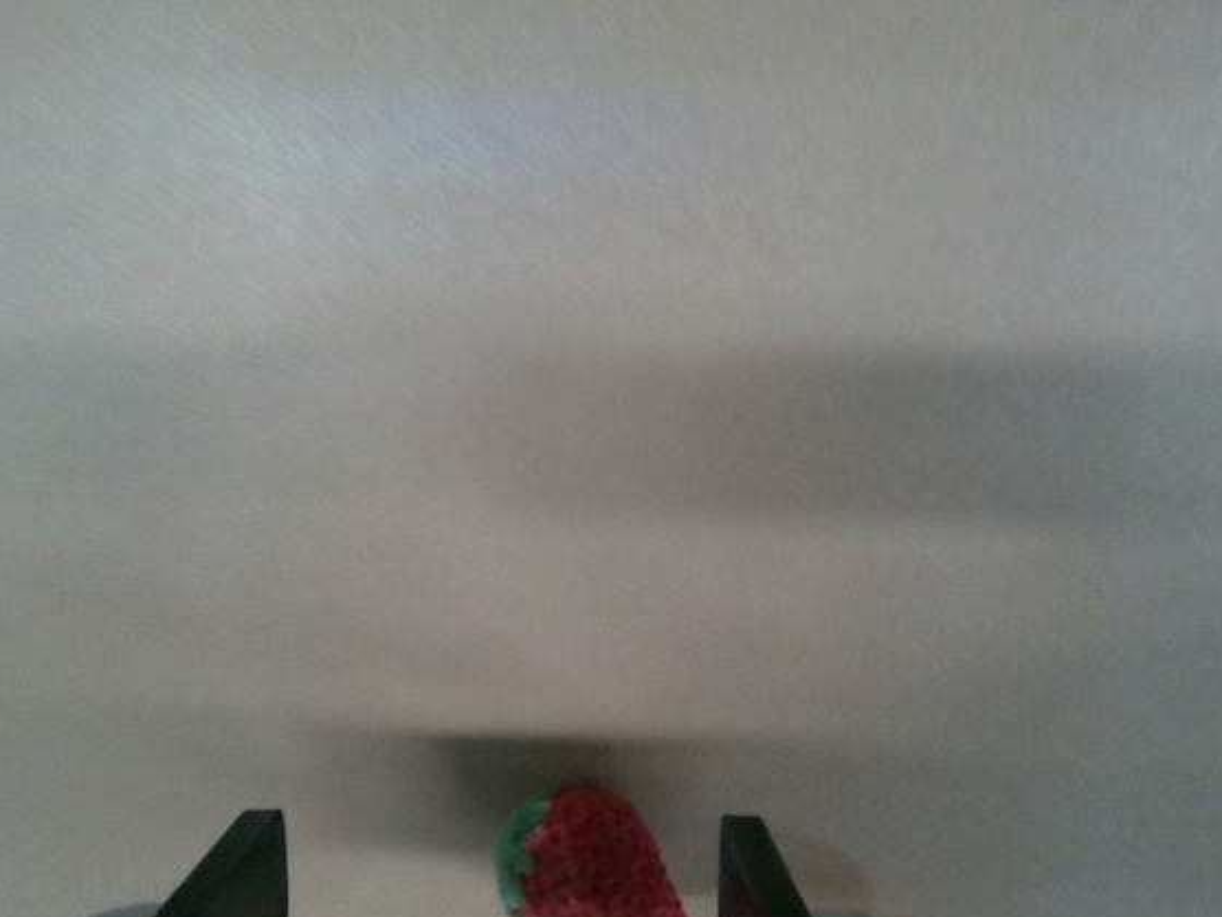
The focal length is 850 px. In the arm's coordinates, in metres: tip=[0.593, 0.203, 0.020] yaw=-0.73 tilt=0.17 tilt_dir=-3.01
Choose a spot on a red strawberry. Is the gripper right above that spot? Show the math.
Red strawberry: pixel (583, 878)
Where the gripper would land: (518, 811)
Error right in the picture ≈ 0.015 m
Error up in the picture ≈ -0.004 m
Picture right, in the arm's axes = (cos(yaw), sin(yaw)) = (cos(-0.73), sin(-0.73)) = (0.745, -0.667)
Picture up, in the arm's axes = (-sin(yaw), cos(yaw)) = (0.667, 0.745)
Move = error right * picture right + error up * picture up = 0.015 * (0.745, -0.667) + (-0.004) * (0.667, 0.745) = (0.009, -0.013) m
New position = tip + move = (0.593, 0.203) + (0.009, -0.013) = (0.602, 0.190) m
Length of the move = sqrt(0.009^2 + (-0.013)^2) = 0.016 m
Lined up (within 0.02 m)? 0.016 < 0.02, so yes
